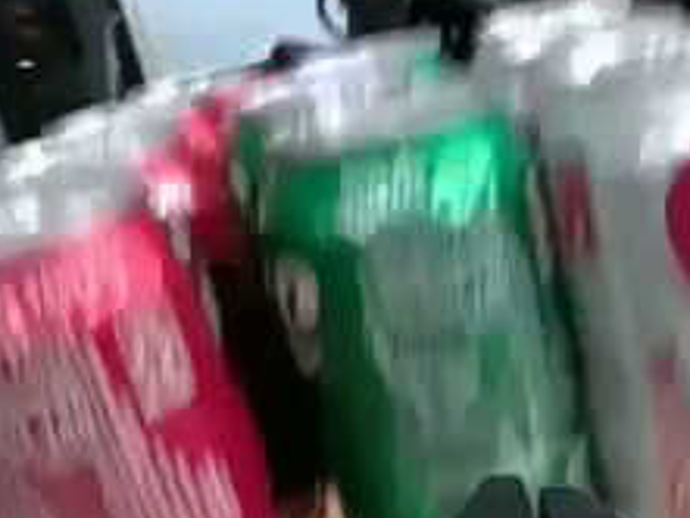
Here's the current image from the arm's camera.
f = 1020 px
Could you estimate how far point column 201, row 394 is from the camera? Give it in millimeters. 206
What distance is point column 110, row 338 from the camera at? Give it in millimeters. 191
Find out if point column 279, row 126 is farther than 300 mm from the camera
Answer yes or no. no
Tell me how much more distant point column 566, row 322 is than point column 132, row 488. Give it in millimeters. 36
